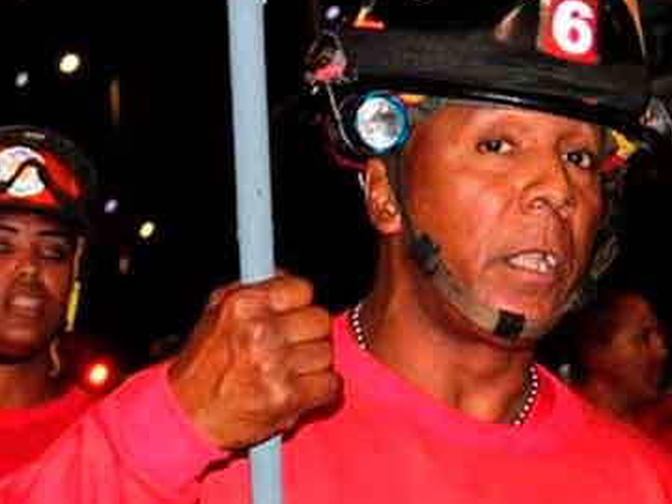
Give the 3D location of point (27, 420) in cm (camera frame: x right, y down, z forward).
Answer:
(-79, 43, 573)

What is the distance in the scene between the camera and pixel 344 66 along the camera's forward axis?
3.75m

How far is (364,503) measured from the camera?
3516mm

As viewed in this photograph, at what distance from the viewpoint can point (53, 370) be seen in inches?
238

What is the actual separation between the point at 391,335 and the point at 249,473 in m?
0.53

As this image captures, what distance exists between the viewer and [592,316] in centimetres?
963

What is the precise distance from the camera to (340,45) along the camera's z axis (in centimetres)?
378

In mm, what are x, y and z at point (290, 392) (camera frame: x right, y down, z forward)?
(-61, 187, 2976)

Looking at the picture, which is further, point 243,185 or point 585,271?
point 585,271

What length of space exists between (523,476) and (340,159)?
662mm

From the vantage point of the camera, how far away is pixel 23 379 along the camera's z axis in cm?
586

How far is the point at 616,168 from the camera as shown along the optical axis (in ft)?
12.6

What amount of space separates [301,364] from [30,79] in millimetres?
34266

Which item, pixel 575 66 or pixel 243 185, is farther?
pixel 575 66

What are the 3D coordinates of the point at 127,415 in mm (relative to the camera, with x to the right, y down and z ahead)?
(-287, 225, 3099)

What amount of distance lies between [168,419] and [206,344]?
0.12 m

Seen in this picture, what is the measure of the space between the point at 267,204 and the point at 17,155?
3.32 m

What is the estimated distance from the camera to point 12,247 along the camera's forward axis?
19.8 feet

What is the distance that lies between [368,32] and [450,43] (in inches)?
6.0

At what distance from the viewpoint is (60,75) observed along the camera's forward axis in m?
37.3
